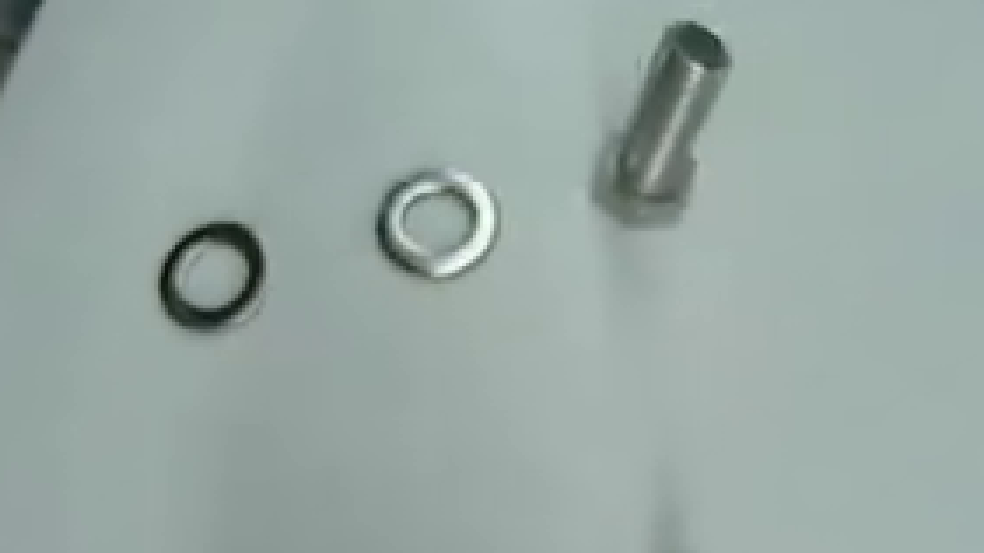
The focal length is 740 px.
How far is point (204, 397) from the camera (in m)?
0.19
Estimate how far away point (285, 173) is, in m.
0.21
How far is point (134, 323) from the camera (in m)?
0.19
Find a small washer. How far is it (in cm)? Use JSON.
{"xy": [439, 183], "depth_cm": 21.6}
